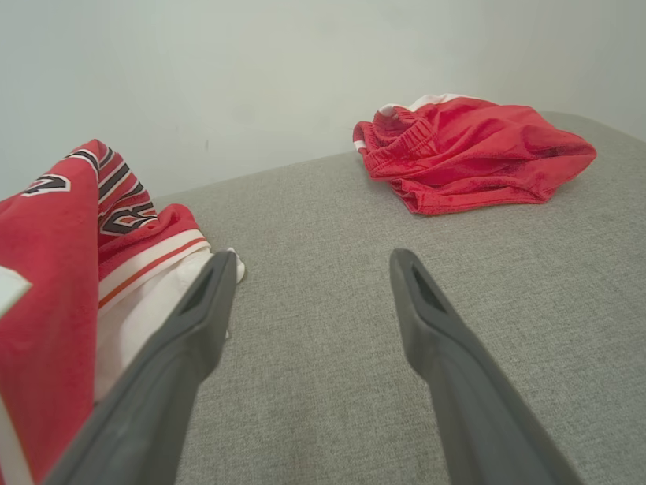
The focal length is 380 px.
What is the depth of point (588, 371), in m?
0.165
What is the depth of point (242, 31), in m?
0.479
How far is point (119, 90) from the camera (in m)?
0.499
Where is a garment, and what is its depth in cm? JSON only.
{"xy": [465, 153], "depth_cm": 26.8}
